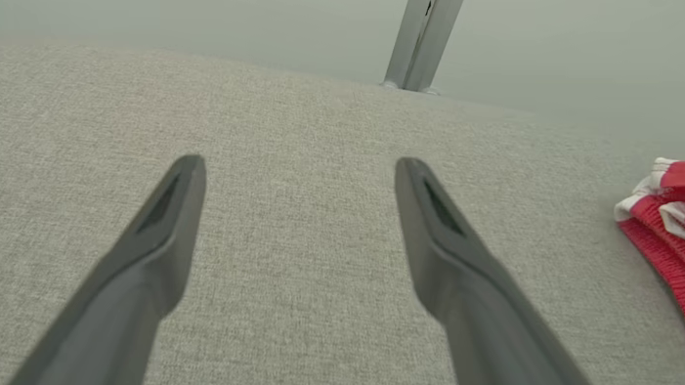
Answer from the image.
- For this image, determine the depth of the surface at (x=572, y=323). In millimetres, please. Reply in plain English.
- Maybe 250 mm.
- For this image, determine the depth of the surface at (x=360, y=321). In millimetres, please. Reply in plain English.
- Maybe 220 mm.
- For this image, determine the depth of the surface at (x=52, y=245). In millimetres, please. Reply in plain English.
- Maybe 210 mm.
- For this image, determine the depth of the surface at (x=186, y=334). In millimetres, please. Reply in plain English.
- Maybe 195 mm.
- For this image, determine the depth of the surface at (x=104, y=342). In millimetres, please. Reply in plain English.
- Maybe 63 mm.
- For this image, determine the depth of the surface at (x=32, y=258). In millimetres, please. Reply in plain English.
- Maybe 203 mm.
- So how far away from us is the surface at (x=477, y=322) in this picture in millimetres? Reply in plain English.
- It's 74 mm away.
- need distance the surface at (x=572, y=323) to the surface at (x=186, y=334)
In millimetres, please. Reply in plain English.
- Somewhere around 182 mm.
